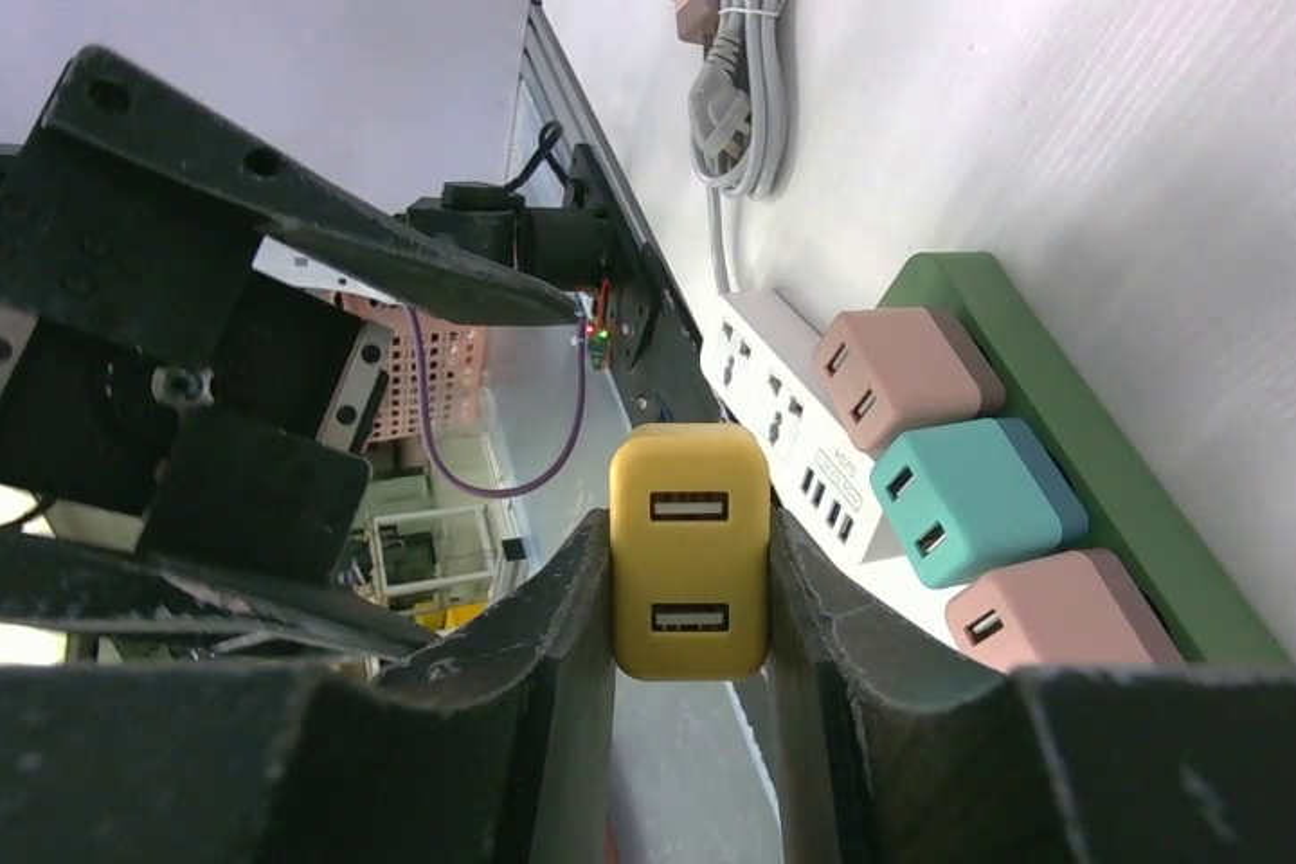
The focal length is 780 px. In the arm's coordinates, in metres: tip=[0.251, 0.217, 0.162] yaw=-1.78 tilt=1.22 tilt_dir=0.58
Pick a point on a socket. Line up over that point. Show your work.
Socket: at (758, 342)
Going straight down, the gripper lands at: (1178, 453)
Offset right in the picture ≈ -0.181 m
Offset up in the picture ≈ 0.025 m
Picture right, in the arm's axes = (cos(yaw), sin(yaw)) = (cos(-1.78), sin(-1.78)) = (-0.208, -0.978)
Picture up, in the arm's axes = (-sin(yaw), cos(yaw)) = (0.978, -0.208)
Move = offset right × picture right + offset up × picture up = -0.181 × (-0.208, -0.978) + 0.025 × (0.978, -0.208) = (0.062, 0.172) m
Target = tip + move = (0.251, 0.217) + (0.062, 0.172) = (0.313, 0.389) m
Distance to move = √(0.062² + 0.172²) = 0.183 m
Lined up before moving (within 0.02 m)? 0.183 ≥ 0.02, so no
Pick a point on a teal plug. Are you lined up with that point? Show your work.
Teal plug: at (971, 486)
Going straight down, the gripper lands at: (1178, 453)
Offset right in the picture ≈ -0.015 m
Offset up in the picture ≈ -0.005 m
Picture right, in the arm's axes = (cos(yaw), sin(yaw)) = (cos(-1.78), sin(-1.78)) = (-0.208, -0.978)
Picture up, in the arm's axes = (-sin(yaw), cos(yaw)) = (0.978, -0.208)
Move = offset right × picture right + offset up × picture up = -0.015 × (-0.208, -0.978) + (-0.005) × (0.978, -0.208) = (-0.002, 0.016) m
Target = tip + move = (0.251, 0.217) + (-0.002, 0.016) = (0.249, 0.233) m
Distance to move = √((-0.002)² + 0.016²) = 0.016 m
Lined up (within 0.02 m)? 0.016 < 0.02, so yes
